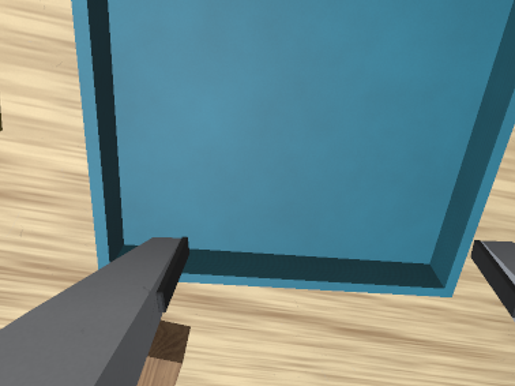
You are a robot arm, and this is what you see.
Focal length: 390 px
Would you say the tray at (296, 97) is less than 6cm from the gripper's fingertips? Return JSON.
=> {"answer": false}
to point at the block at (160, 371) how must the gripper move in left right and up down
Measure in centimetres. No need to be exact. Return JSON. Count right and up as positive.
=> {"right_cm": -9, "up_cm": -15}
how far to strafe and how far to raise or lower to aim at the point at (37, 116)
Measure in centimetres. No need to be exact. Return JSON. Use signs: + is right and up.
=> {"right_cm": -14, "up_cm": 0}
How far ahead of your fingertips is the block at (160, 371), counting only the way the gripper faces in centimetres? No need to be exact. Return JSON.
=> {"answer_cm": 8}
